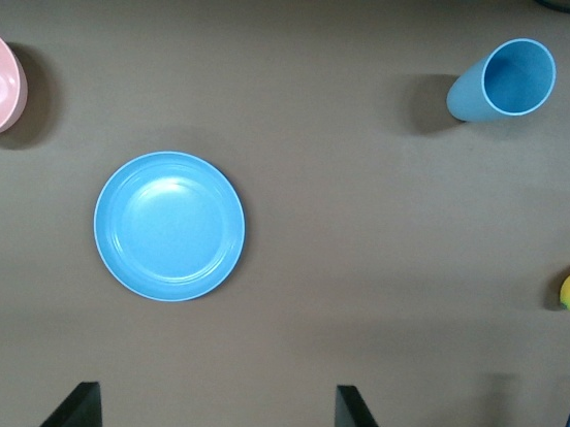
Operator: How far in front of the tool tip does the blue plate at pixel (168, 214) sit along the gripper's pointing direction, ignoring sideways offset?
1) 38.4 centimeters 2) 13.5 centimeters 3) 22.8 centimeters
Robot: 1
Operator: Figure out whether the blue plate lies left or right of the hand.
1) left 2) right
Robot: 1
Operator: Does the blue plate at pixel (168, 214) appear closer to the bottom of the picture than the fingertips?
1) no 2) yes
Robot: 1
